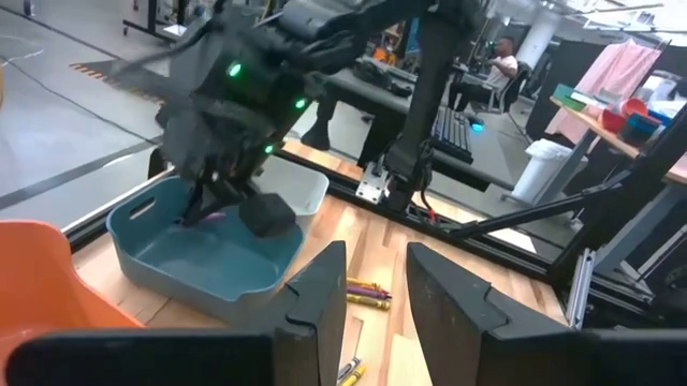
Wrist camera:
Operator: How far forward is the teal bin near (x=206, y=264), measured from the fingertips along where the gripper points, in centimeters?
Robot: I'd say 30.7 cm.
Operator: In the wrist camera image, does the gripper need to move up or down to point straight at the teal bin near (x=206, y=264)?
Robot: Down from the camera's view.
Operator: Is the teal bin near (x=206, y=264) leftward or rightward of the gripper?
Robot: Should be left.
